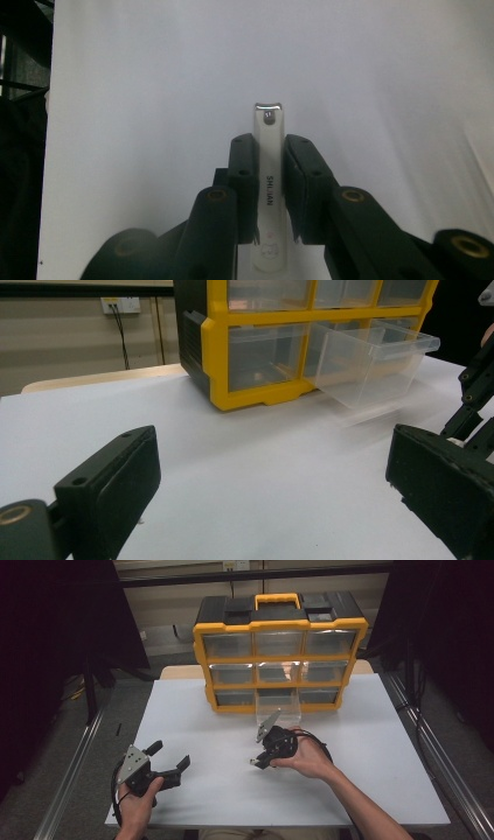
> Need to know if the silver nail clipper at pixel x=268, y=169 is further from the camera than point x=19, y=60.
no
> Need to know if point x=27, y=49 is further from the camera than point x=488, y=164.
yes
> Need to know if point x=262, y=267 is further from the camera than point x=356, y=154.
no
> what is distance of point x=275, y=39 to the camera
Estimated at 16.8 cm.
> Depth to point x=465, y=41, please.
It's about 15.2 cm away.
